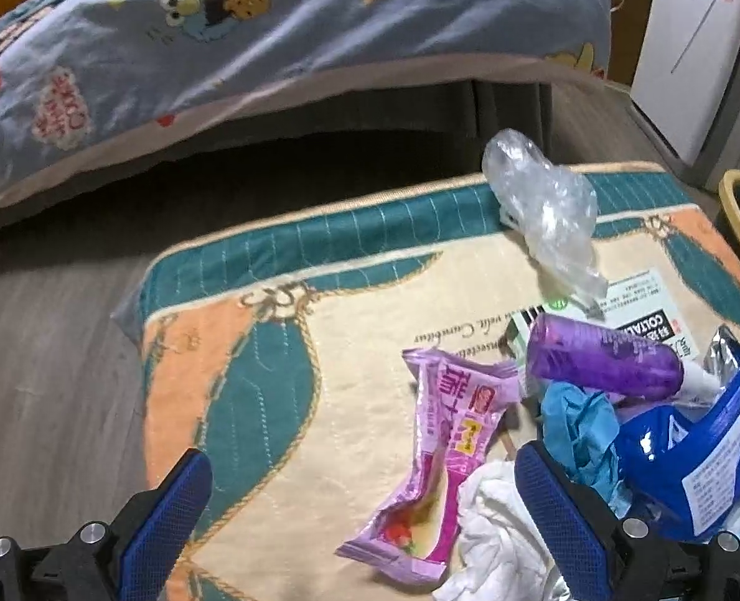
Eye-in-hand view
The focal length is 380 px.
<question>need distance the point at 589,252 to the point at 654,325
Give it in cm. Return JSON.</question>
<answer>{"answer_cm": 6.4}</answer>
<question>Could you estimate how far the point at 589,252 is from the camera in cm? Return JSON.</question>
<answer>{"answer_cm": 22.2}</answer>
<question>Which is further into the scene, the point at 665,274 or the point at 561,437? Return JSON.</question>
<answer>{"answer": "point at 665,274"}</answer>
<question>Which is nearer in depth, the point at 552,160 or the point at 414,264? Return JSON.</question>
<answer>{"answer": "point at 414,264"}</answer>
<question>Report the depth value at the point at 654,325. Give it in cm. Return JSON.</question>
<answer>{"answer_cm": 19.5}</answer>
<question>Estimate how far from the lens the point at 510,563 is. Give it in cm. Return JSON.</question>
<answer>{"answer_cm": 13.9}</answer>
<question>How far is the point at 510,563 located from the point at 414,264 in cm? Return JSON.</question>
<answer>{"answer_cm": 18.9}</answer>
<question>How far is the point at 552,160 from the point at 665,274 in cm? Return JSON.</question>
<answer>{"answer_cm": 56.3}</answer>
